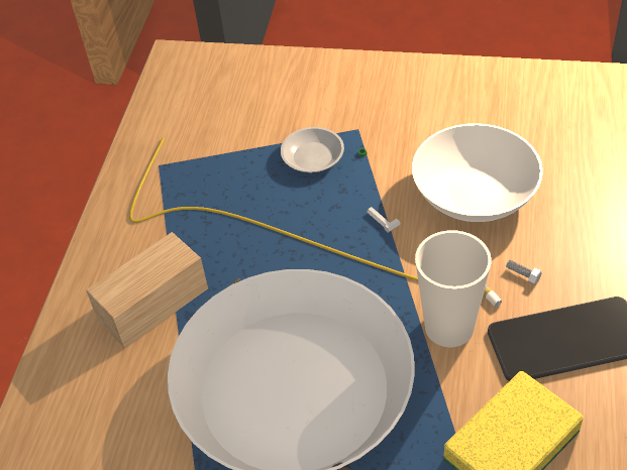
The bowl at pixel (312, 149) lies at roughly 1232 millimetres from the camera.
The spot at (53, 422) lies at roughly 1012 millimetres from the camera.
The spot at (219, 301) lies at roughly 1045 millimetres from the camera.
